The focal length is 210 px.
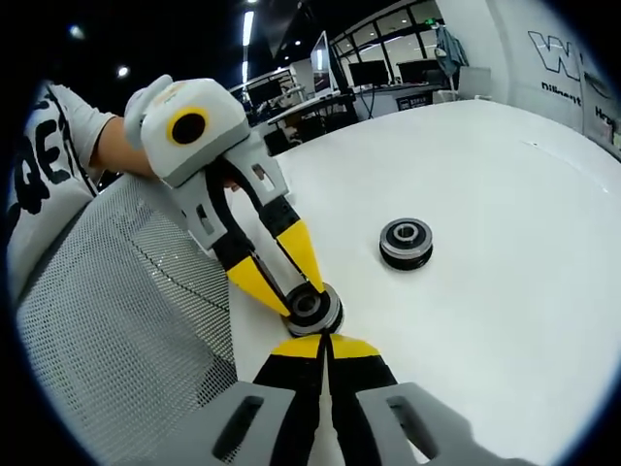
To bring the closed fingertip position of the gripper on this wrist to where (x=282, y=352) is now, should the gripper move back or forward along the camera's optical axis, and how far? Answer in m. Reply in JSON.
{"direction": "back", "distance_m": 0.045}

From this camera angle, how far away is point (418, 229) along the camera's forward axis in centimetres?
14.5

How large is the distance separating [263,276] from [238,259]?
0.77 inches

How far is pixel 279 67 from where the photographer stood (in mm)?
3384

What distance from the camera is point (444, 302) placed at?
11.3cm

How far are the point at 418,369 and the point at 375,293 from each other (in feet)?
0.207

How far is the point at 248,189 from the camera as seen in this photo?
0.137 m

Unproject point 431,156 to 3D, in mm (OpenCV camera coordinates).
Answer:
(175, -128, 267)

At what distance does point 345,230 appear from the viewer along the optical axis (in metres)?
0.203

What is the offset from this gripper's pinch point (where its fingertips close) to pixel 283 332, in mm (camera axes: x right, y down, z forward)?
(-30, 8, 14)

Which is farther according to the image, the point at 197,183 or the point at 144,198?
the point at 144,198

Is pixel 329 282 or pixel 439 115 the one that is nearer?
pixel 329 282

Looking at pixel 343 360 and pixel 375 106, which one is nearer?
pixel 343 360

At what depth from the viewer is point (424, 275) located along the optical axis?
0.135 meters

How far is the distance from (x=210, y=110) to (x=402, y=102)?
2126 mm

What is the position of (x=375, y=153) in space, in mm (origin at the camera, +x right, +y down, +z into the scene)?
(101, -151, 334)

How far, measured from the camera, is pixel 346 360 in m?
0.076

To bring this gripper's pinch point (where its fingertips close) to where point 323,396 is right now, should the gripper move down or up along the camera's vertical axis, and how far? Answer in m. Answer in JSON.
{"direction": "down", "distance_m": 0.032}

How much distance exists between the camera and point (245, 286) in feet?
0.400

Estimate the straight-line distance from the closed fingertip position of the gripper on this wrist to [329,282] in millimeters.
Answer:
46

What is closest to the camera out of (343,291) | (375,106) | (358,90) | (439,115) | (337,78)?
(343,291)

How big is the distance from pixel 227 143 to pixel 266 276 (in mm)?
91

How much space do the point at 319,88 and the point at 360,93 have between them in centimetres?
156.8

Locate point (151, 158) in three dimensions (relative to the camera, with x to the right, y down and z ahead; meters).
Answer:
(-0.100, -0.048, 0.085)

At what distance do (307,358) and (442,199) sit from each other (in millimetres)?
199

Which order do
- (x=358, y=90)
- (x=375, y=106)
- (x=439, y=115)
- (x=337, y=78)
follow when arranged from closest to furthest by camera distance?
(x=439, y=115), (x=337, y=78), (x=375, y=106), (x=358, y=90)

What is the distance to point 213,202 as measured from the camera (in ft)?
0.424
